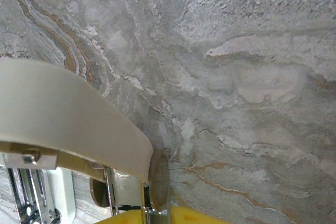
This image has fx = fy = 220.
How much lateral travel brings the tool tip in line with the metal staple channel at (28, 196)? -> 6.4 cm to the left
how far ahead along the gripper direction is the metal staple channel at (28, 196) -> 1.8 cm
